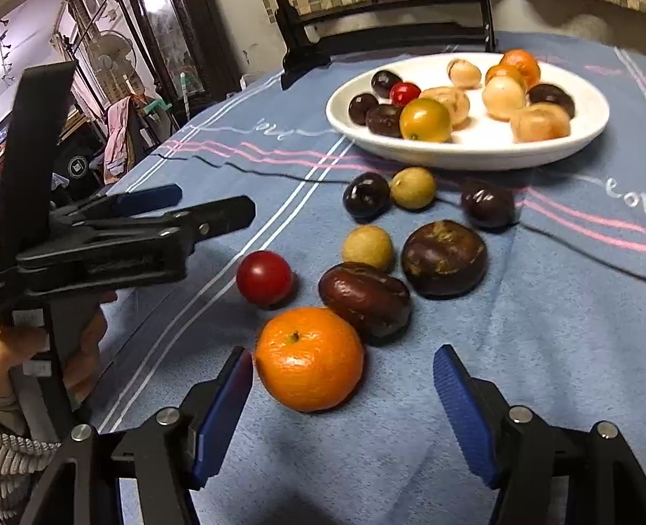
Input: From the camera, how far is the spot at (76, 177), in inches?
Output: 115.1
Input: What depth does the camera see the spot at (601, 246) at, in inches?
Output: 4.9
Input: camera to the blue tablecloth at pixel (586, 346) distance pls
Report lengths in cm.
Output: 9.9
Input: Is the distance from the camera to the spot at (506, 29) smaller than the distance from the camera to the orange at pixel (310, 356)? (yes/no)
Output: No.
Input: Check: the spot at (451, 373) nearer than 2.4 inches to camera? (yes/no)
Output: No.
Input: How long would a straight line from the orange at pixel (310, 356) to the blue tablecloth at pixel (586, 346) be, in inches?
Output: 4.6
